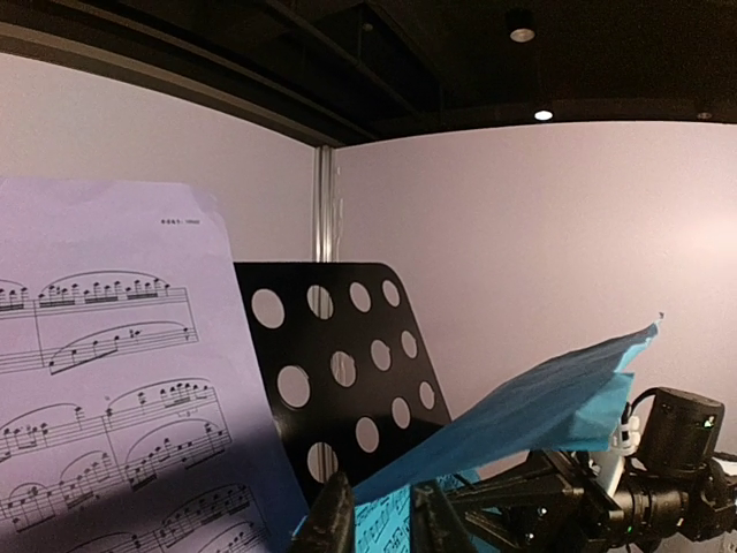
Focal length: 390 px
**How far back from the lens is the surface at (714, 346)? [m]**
~0.464 meters

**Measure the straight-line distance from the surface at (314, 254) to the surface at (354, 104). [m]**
~3.259 meters

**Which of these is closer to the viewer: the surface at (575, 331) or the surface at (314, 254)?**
the surface at (575, 331)

